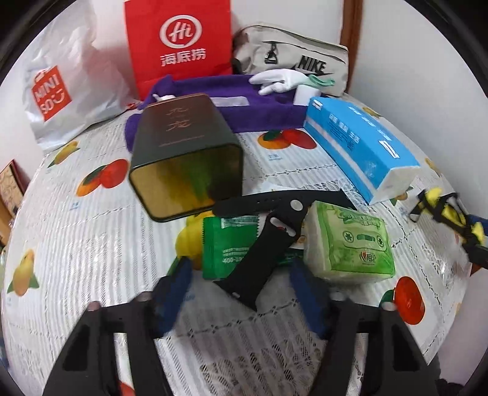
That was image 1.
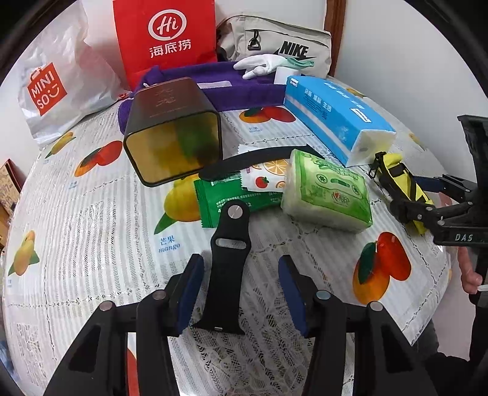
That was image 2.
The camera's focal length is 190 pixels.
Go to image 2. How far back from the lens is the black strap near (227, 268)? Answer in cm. 12.1 centimeters
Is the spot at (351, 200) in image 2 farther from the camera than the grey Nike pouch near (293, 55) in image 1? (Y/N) N
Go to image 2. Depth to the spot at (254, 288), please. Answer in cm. 11.6 centimeters
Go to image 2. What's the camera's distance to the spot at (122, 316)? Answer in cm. 6.2 centimeters
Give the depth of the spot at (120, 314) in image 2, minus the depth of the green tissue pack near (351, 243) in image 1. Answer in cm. -4.3 centimeters
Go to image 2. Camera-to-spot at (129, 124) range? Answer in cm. 12.2 centimeters
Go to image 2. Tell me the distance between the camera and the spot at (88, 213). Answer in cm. 14.3 centimeters
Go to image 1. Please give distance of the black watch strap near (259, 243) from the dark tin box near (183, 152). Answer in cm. 7.8 centimeters
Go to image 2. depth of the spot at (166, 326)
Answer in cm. 6.0 centimeters
